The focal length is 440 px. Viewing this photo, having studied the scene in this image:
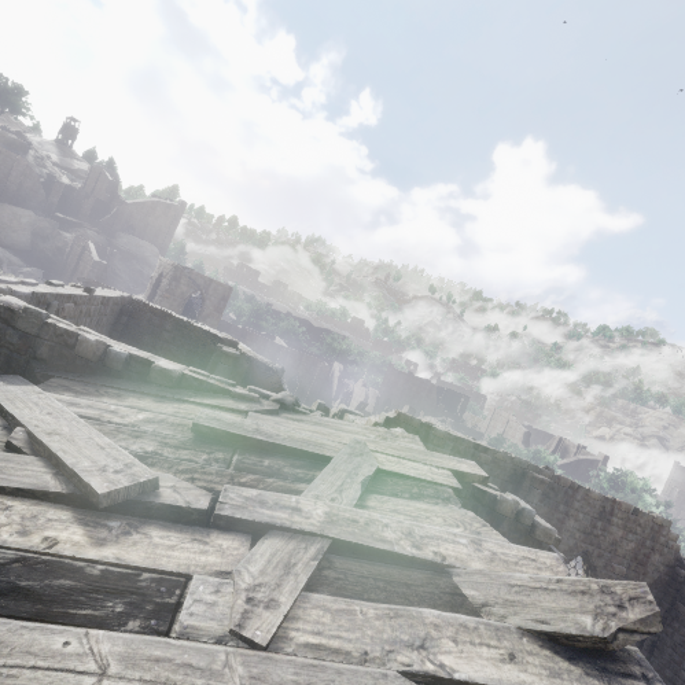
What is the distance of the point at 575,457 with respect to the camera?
7895 cm

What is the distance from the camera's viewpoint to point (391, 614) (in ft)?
13.8

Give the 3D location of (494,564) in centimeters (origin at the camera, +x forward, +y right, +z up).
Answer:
(541, 181, -265)

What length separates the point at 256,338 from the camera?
55.8m

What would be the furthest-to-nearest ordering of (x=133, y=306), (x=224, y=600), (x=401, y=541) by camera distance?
(x=133, y=306) → (x=401, y=541) → (x=224, y=600)

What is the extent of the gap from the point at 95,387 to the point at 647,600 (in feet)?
26.9

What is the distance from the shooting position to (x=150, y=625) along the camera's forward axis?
351 centimetres

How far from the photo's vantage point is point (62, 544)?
4.03 metres

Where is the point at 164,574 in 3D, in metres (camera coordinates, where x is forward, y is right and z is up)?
(4.04, -1.64, -2.12)

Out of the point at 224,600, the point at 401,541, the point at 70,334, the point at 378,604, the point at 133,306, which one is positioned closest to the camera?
the point at 224,600

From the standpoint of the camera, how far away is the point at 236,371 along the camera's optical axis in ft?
58.0

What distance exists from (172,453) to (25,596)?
2.71 m

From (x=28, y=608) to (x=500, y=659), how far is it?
3948 millimetres

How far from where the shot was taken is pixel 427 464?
26.0 feet

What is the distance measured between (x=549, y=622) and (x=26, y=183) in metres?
78.5

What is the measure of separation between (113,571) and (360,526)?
8.65 ft

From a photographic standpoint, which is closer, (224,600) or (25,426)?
(224,600)

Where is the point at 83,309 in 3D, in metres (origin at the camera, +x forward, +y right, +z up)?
(13.20, -7.99, 1.02)

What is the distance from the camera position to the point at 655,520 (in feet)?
71.9

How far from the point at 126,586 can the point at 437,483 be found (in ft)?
15.8

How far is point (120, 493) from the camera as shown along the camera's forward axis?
4.55m

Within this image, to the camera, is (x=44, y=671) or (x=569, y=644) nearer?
(x=44, y=671)

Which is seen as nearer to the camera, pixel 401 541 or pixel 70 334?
pixel 401 541
